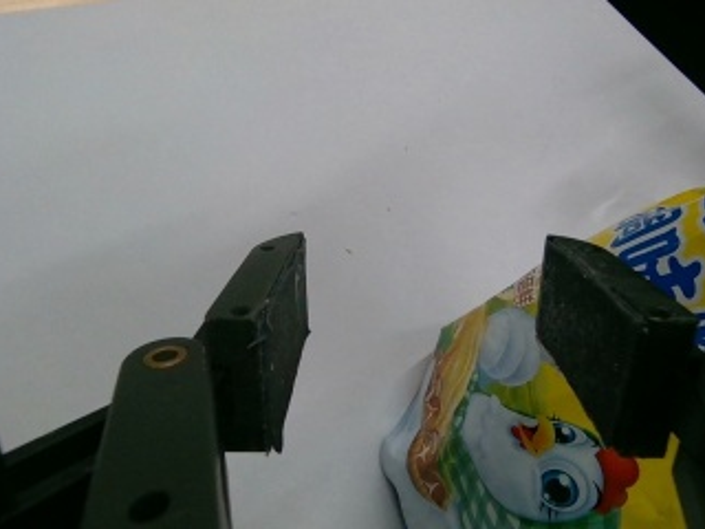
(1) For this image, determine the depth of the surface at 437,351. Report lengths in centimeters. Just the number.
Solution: 19.5
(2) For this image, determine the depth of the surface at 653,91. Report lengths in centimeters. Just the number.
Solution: 45.9
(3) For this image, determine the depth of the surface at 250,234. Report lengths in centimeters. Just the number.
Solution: 22.6
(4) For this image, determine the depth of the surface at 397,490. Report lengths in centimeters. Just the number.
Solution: 17.8
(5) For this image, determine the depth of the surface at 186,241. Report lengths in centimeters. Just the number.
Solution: 21.3
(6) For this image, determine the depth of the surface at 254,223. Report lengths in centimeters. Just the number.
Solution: 22.9
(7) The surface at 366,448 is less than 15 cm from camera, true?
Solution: No
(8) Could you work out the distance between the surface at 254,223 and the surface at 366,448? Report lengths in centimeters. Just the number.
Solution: 11.4
